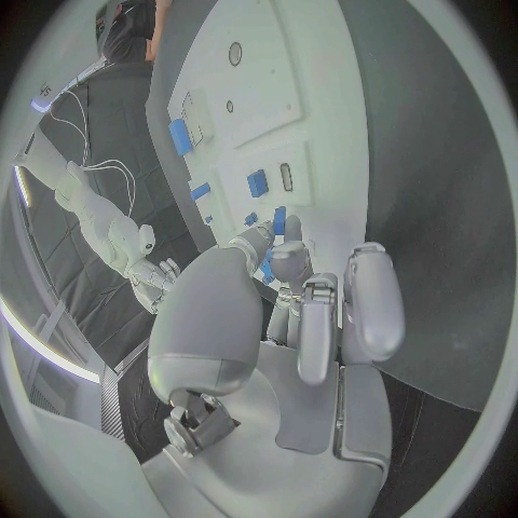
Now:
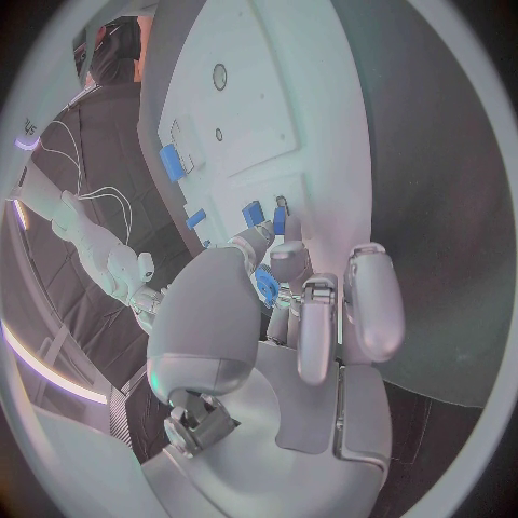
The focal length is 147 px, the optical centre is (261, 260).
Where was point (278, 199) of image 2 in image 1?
[283, 166]
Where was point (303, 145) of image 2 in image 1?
[308, 116]
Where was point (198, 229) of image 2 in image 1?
[200, 203]
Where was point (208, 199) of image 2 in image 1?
[214, 171]
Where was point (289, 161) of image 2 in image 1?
[294, 131]
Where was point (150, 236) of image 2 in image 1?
[152, 216]
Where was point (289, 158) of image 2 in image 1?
[295, 128]
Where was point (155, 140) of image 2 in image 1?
[164, 116]
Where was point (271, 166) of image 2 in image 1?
[277, 136]
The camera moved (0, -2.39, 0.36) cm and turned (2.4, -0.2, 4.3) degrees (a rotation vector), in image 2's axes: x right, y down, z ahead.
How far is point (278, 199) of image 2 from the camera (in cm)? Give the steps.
Same point in image 1: (283, 166)
Lens distortion: too large to triangulate
Depth ≈ 13.4 cm
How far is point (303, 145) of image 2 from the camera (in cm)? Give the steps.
Same point in image 1: (308, 116)
Lens distortion: too large to triangulate
Depth ≈ 9.8 cm
